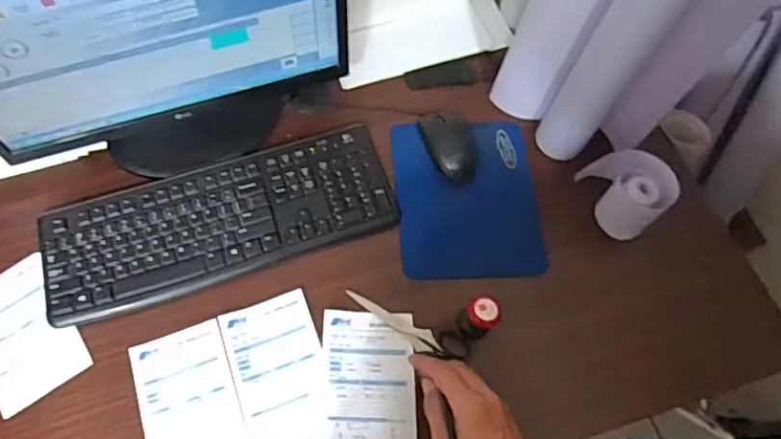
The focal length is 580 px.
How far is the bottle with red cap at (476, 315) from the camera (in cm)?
64.4
